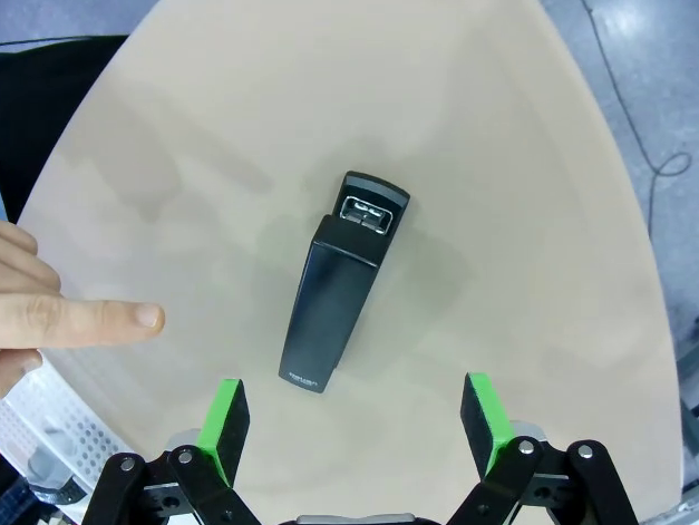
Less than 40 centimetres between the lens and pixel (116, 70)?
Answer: Yes.
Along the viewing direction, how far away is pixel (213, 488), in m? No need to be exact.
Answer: ~0.08 metres.
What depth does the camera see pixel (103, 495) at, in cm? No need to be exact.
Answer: ~7 centimetres.
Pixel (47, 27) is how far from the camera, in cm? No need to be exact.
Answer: ~106 centimetres.
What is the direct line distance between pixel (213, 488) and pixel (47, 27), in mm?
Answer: ~1794 millimetres.
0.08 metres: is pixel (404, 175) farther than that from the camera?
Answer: Yes.
